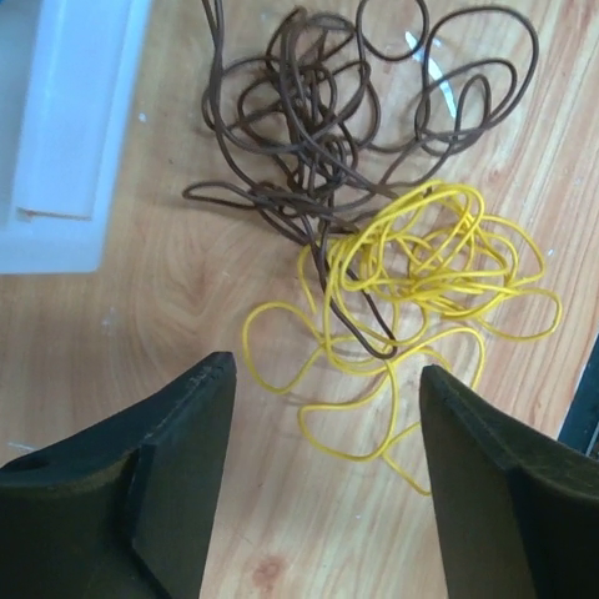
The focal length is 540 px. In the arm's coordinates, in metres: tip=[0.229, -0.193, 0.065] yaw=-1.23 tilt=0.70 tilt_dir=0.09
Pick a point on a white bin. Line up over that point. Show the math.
White bin: pixel (59, 187)
Where the gripper would land: (297, 324)
Error right in the image: about -0.069 m
Error up in the image: about 0.049 m
Image right, in the arm's axes = (cos(yaw), sin(yaw)) = (cos(-1.23), sin(-1.23)) = (0.334, -0.942)
Image up, in the arm's axes = (-sin(yaw), cos(yaw)) = (0.942, 0.334)
Move = error right * image right + error up * image up = -0.069 * (0.334, -0.942) + 0.049 * (0.942, 0.334) = (0.023, 0.081) m
New position = tip + move = (0.229, -0.193) + (0.023, 0.081) = (0.252, -0.112) m
Distance to move = sqrt(0.023^2 + 0.081^2) = 0.084 m
Lined up already (within 0.02 m)? 0.084 >= 0.02, so no
